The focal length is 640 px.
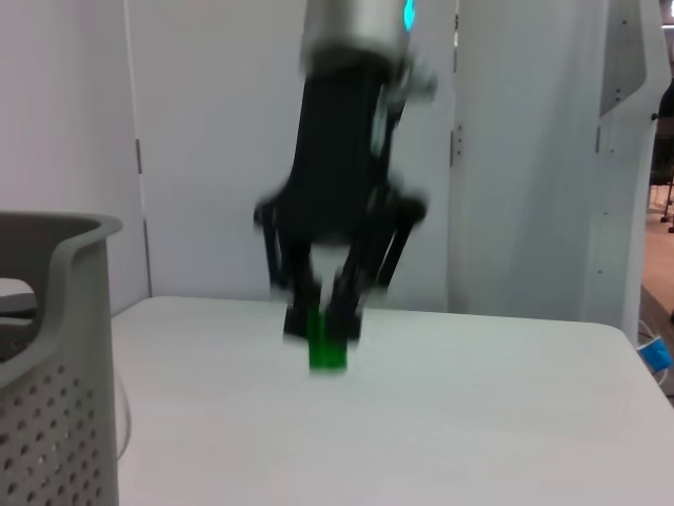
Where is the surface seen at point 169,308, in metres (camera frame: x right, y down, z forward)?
(-0.198, 0.063, 0.788)

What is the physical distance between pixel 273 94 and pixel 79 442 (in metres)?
0.549

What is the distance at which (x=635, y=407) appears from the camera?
1.747 ft

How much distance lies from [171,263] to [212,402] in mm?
328

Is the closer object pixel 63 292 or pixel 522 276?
pixel 63 292

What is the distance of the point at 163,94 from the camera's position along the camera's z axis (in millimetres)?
779

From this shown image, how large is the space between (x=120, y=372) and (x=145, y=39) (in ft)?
1.313

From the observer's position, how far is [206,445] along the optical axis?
476mm

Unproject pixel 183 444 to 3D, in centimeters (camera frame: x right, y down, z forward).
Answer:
(-10.8, 13.9, 47.8)

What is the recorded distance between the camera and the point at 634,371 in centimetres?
60.1

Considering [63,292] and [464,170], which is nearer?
[63,292]

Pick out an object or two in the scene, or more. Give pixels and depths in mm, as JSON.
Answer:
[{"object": "bin wall", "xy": [53, 349], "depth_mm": 251}]

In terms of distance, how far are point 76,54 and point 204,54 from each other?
145 mm

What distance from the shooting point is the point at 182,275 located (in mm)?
834

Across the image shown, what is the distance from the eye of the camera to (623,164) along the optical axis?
1.541 m

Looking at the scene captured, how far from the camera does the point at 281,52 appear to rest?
747 millimetres

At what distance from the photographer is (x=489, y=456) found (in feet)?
1.506

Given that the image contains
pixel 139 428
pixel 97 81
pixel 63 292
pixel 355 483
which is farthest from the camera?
pixel 97 81
